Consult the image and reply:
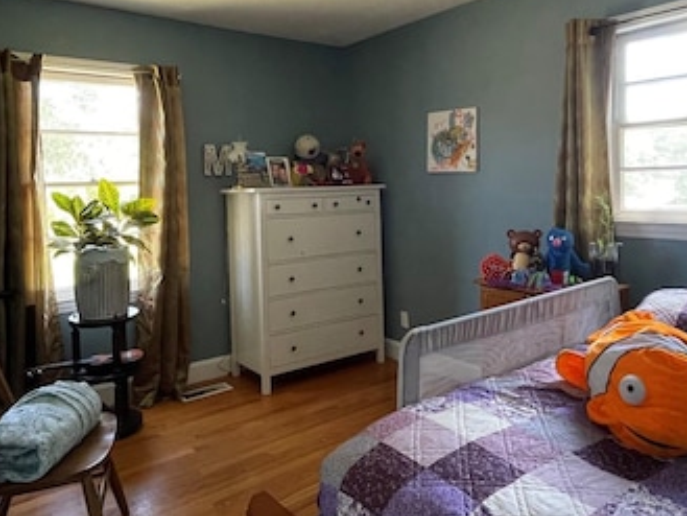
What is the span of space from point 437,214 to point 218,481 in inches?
82.3

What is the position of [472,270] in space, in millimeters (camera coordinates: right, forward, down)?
(815, 3444, 57)

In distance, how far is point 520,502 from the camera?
1160mm

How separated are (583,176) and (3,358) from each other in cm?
312

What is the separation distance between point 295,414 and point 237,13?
2.45 meters

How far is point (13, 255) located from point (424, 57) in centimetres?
275

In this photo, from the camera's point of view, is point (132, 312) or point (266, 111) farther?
point (266, 111)

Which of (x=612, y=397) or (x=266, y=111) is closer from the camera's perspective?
(x=612, y=397)

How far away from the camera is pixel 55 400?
6.41 feet

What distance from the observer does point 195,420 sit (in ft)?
10.1

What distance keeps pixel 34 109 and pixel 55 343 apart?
127 centimetres

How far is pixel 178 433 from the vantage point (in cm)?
294

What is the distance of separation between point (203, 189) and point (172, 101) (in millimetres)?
617

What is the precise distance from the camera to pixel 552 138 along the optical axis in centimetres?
290

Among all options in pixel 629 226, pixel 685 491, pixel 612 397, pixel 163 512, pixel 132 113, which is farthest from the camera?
pixel 132 113

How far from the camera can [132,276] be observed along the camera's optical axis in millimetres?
3274

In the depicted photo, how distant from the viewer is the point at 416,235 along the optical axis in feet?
12.5

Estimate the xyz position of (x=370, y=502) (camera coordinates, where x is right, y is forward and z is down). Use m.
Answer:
(0.06, 1.25, 0.53)

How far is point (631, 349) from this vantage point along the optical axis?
1501 millimetres

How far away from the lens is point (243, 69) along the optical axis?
3630mm

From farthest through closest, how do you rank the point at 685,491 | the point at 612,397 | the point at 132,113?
the point at 132,113
the point at 612,397
the point at 685,491

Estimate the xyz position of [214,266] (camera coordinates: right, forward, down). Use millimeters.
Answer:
(-888, 3667, 34)

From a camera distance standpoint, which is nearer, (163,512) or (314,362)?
(163,512)
